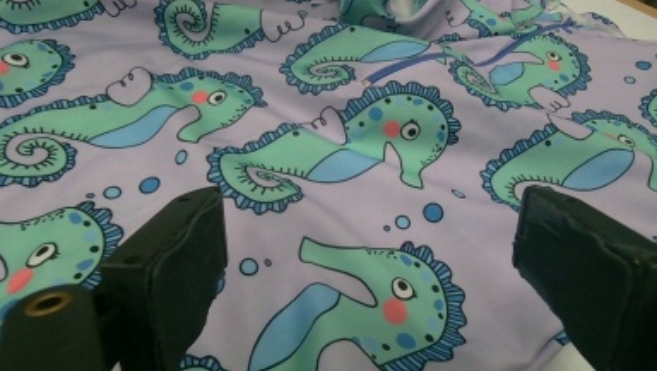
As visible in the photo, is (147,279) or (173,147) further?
(173,147)

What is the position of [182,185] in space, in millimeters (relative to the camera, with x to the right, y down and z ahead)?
(-56, 0, 145)

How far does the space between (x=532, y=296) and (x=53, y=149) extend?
19.4cm

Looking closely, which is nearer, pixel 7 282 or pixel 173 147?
pixel 7 282

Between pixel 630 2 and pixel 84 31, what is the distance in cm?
51.4

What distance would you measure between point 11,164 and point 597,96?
0.296m

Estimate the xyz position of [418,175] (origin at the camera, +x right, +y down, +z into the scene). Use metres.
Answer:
(0.040, -0.005, 0.165)

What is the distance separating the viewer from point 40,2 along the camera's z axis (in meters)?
0.195

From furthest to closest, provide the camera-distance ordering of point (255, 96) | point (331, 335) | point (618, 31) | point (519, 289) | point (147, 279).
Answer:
point (618, 31) > point (255, 96) > point (519, 289) > point (331, 335) > point (147, 279)

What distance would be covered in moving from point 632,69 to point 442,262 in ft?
0.681

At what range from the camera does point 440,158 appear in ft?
0.580

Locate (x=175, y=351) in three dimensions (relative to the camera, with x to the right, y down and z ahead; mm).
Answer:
(-29, 31, 70)

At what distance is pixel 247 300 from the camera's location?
0.393 ft

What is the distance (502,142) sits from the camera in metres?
0.179

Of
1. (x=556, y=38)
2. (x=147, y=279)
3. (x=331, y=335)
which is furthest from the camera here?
(x=556, y=38)

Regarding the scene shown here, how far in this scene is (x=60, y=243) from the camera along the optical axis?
127 mm

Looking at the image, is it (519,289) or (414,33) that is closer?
(519,289)

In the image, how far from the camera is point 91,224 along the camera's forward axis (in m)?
0.133

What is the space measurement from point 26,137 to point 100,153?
0.030 m

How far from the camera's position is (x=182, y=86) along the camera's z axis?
184 mm

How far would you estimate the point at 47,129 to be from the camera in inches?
6.16

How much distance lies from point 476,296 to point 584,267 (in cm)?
6.5

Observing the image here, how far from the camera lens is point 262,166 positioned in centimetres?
15.9
